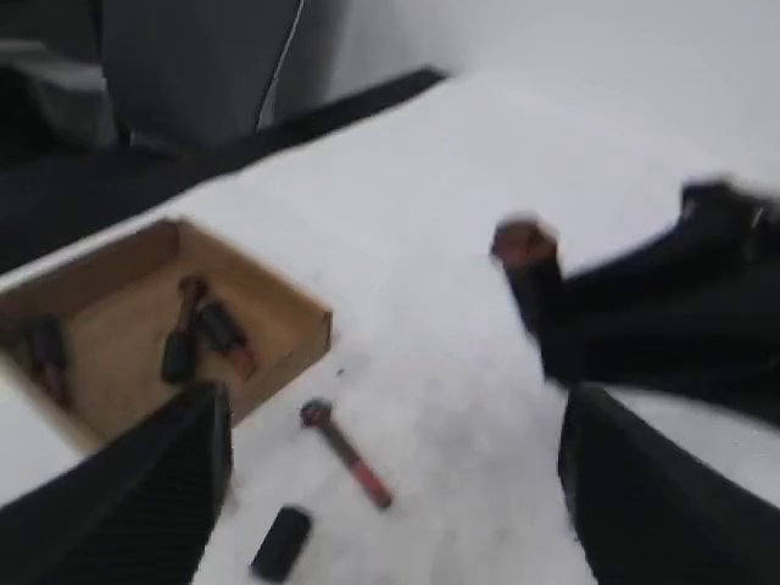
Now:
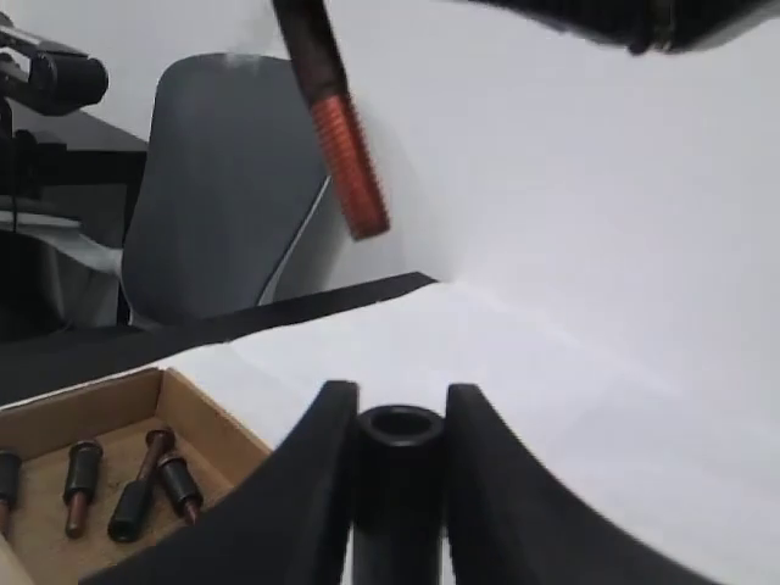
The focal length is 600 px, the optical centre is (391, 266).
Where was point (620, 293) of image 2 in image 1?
[652, 71]
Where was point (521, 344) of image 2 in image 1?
[542, 139]
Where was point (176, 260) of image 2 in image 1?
[162, 74]
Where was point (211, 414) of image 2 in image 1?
[236, 258]
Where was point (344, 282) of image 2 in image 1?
[346, 82]
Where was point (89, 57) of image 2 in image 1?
out of view
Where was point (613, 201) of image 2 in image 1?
out of view
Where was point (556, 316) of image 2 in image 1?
[579, 103]
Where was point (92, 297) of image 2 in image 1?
[85, 117]
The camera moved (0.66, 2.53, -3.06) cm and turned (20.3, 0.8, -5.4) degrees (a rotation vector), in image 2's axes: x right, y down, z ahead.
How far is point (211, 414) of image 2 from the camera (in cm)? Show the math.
Same point in image 1: (236, 258)
Lens distortion: small
With the camera's turn undone = (236, 258) rotated by (-20.3, -0.8, 5.4) degrees = (209, 462)
Shift in y = 462 - 414 = 48 px
Pixels from centre = 462 - 266 = 196 px
Depth = (focal length * move down - pixels from centre * move ahead) / shift = (600 * 2.53 - 196 * (-3.06)) / 48 = (1518 - (-599.76)) / 48 = 2117.76 / 48 = 44.1 cm
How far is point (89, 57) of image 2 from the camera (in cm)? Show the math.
Same point in image 1: out of view, so can't triangulate
Depth: about 97.8 cm
